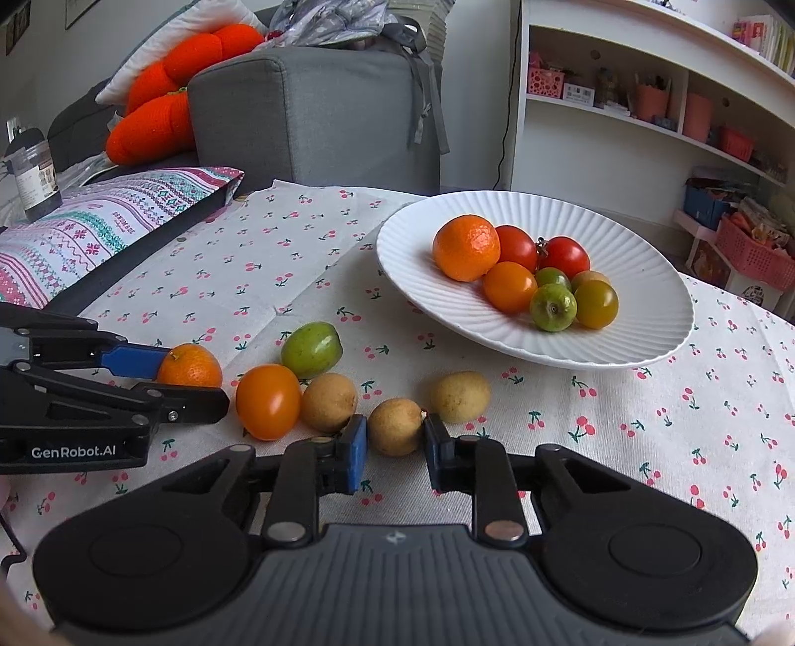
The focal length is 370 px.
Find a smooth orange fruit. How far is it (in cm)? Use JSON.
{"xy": [467, 243], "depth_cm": 20.4}
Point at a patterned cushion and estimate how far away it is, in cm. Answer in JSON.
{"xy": [117, 220], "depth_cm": 29.4}
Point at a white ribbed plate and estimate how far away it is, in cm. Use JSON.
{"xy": [652, 324], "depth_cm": 18.0}
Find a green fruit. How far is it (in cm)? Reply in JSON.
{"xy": [553, 308], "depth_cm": 18.2}
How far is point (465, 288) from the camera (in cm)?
22.9
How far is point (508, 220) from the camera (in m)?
0.283
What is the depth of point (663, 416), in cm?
16.6
